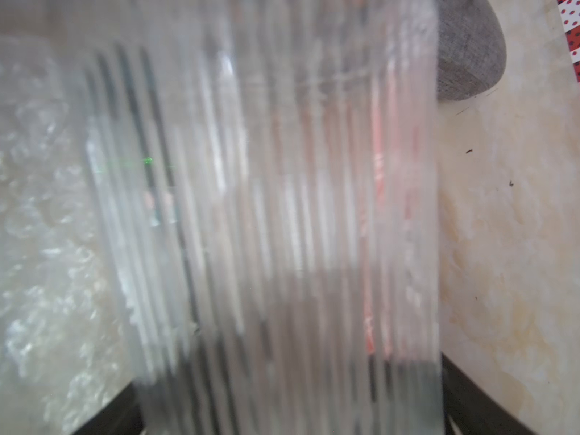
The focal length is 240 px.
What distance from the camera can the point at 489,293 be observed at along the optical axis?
0.540 feet

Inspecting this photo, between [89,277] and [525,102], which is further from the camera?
[525,102]

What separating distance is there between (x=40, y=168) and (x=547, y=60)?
0.348 meters

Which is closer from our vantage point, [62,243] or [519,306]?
[62,243]

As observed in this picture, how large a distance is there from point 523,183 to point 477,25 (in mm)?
126

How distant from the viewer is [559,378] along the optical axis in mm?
187

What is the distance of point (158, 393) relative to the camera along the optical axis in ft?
0.242

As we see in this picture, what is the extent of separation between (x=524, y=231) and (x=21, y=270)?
0.286 metres

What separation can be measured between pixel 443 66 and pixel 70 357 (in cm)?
20.1

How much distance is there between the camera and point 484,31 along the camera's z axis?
4.79 inches

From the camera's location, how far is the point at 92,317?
3.64 inches

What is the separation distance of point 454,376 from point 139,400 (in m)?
0.086

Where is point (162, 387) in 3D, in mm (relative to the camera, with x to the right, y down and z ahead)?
(-39, 48, 76)

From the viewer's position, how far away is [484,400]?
0.203 feet

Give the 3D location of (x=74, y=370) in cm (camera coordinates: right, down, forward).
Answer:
(-7.8, 5.1, 9.0)

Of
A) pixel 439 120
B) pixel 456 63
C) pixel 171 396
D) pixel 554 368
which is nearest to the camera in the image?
pixel 171 396

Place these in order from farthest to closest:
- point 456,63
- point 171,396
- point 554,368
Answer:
point 554,368
point 456,63
point 171,396

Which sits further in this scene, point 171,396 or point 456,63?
point 456,63

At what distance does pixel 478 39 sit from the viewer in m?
0.120

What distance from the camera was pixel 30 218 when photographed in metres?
0.088

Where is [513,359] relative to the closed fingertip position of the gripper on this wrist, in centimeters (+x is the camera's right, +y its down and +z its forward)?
(15.5, 4.4, 7.4)

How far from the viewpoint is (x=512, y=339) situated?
17.0 centimetres

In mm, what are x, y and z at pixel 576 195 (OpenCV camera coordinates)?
(252, -18, 207)

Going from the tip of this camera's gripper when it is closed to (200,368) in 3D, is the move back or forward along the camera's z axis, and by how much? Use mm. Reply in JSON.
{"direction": "back", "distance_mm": 28}

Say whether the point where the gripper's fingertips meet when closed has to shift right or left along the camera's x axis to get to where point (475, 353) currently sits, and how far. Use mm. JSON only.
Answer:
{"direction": "right", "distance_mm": 118}

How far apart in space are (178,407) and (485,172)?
0.215 meters

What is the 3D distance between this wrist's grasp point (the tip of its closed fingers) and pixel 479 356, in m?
0.141
